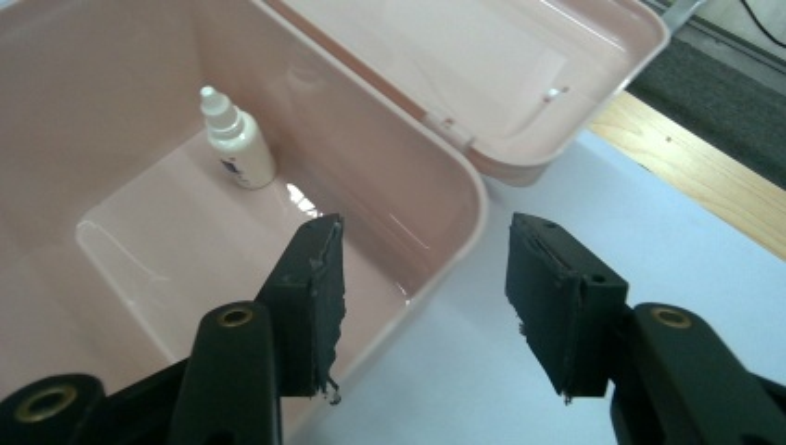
Which one is farther, camera-wise: the wooden table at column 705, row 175 or the small white dropper bottle?
[A] the wooden table
[B] the small white dropper bottle
A
Width of the small white dropper bottle greater than 10 mm?
[A] Yes
[B] No
A
